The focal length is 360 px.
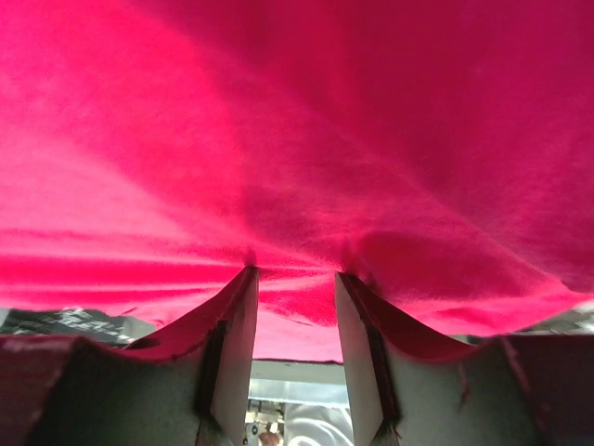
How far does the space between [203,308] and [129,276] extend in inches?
2.99

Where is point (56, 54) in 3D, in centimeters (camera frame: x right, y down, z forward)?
(-4.7, -3.3, 7.0)

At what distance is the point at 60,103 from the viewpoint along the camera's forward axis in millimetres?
81

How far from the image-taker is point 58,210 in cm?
11.9

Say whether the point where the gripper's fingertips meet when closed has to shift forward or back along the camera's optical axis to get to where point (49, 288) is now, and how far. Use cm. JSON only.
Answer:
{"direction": "forward", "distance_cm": 2.1}

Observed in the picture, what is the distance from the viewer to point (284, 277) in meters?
0.15

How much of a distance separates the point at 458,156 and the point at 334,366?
0.31 m

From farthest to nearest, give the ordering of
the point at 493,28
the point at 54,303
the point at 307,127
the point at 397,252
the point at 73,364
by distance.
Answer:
the point at 54,303 > the point at 397,252 > the point at 307,127 > the point at 493,28 > the point at 73,364

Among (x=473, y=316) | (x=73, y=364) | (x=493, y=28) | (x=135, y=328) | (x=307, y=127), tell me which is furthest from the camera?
(x=135, y=328)

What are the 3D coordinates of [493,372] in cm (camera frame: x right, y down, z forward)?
(1.9, 1.4, 3.6)

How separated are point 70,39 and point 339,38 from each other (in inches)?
1.96

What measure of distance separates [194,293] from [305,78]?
124mm

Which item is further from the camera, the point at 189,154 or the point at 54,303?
the point at 54,303

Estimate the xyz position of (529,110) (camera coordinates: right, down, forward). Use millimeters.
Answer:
(45, -23, 71)

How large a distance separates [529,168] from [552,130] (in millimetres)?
12

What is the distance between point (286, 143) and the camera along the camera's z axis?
0.09m

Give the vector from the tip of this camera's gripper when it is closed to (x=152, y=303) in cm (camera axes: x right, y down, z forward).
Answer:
(-7.3, 1.9, 3.4)

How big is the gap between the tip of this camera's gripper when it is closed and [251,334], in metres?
0.03

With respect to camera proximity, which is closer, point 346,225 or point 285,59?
point 285,59

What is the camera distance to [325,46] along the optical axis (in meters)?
0.06

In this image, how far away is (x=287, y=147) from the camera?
0.287 feet

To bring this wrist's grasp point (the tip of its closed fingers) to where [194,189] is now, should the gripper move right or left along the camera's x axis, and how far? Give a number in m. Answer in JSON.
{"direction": "left", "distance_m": 0.029}

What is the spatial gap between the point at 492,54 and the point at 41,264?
18.0 centimetres

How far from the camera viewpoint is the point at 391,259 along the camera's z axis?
12.9cm

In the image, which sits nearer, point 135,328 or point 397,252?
point 397,252

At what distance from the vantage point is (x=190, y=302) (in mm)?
184

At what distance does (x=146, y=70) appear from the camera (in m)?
0.07
